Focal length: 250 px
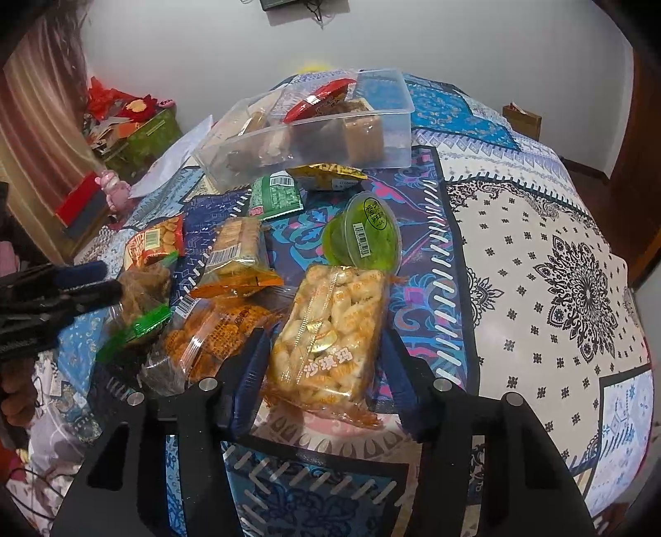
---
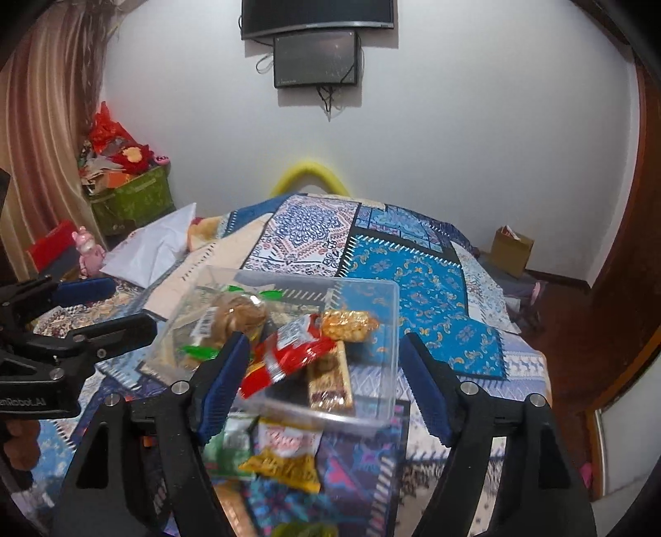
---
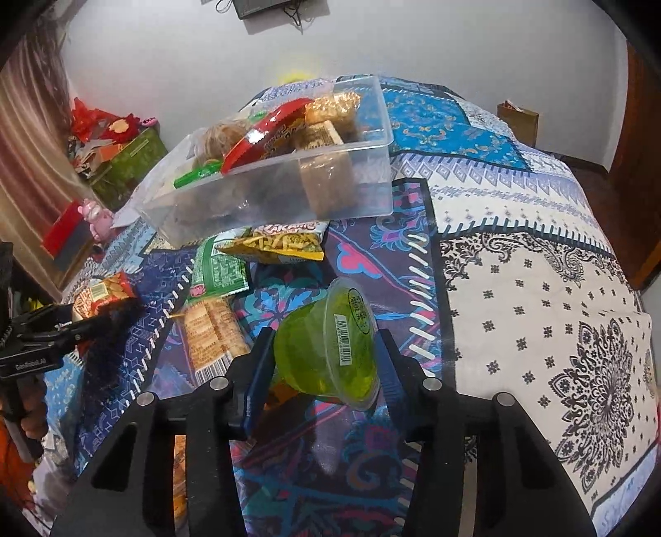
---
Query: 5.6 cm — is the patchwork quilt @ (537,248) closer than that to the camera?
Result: No
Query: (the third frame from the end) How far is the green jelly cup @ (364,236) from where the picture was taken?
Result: 14.4 cm
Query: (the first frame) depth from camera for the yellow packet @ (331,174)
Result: 20.2 cm
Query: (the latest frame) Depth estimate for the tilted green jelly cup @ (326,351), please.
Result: 9.6 cm
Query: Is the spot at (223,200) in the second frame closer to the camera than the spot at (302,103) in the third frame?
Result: No
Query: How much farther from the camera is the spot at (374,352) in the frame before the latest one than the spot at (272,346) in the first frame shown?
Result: 17.9 cm
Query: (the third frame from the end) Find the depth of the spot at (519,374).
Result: 9.9 cm
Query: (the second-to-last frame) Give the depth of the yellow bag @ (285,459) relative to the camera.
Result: 17.6 cm
